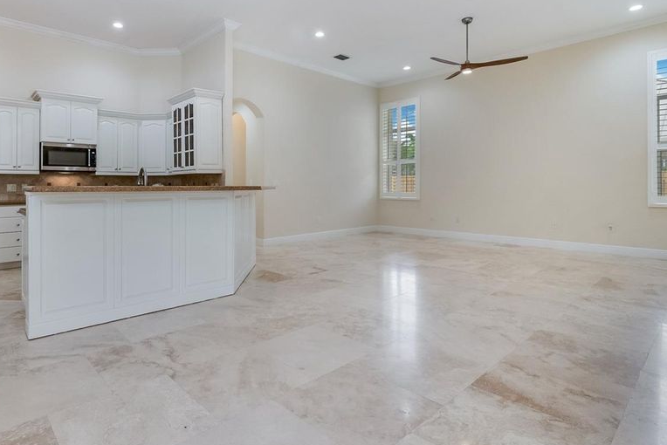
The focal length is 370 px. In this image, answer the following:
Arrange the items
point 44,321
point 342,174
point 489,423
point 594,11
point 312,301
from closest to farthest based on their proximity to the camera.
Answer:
point 489,423 → point 44,321 → point 312,301 → point 594,11 → point 342,174

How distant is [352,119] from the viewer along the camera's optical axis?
8.39 meters

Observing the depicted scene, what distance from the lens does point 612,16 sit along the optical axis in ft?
18.9

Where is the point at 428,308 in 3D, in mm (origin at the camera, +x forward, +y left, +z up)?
(3603, -810, -752)

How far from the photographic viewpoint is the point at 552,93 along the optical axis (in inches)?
271

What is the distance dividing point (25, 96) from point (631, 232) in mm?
9335

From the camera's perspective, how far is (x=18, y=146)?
4.62 meters

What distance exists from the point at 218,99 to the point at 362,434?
484 centimetres

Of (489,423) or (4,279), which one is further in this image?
(4,279)

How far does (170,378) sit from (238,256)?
2.01 m

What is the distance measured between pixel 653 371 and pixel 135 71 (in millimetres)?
7132

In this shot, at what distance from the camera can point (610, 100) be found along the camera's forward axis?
253 inches

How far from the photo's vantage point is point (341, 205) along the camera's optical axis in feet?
27.3

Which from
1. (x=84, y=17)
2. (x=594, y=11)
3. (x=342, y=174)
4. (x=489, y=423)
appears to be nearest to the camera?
(x=489, y=423)

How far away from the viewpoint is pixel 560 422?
2.01 meters

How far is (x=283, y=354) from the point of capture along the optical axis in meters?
2.52

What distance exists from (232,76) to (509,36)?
4554 millimetres

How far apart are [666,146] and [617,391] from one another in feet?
17.5

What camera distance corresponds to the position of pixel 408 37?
6.13 meters

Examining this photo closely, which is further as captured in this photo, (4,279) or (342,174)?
(342,174)

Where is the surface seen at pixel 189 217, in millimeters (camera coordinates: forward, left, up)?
(3312, 1347, 51)

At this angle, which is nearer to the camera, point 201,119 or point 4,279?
point 4,279

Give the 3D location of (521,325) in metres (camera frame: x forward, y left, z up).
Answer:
(3.27, -1.43, -0.79)
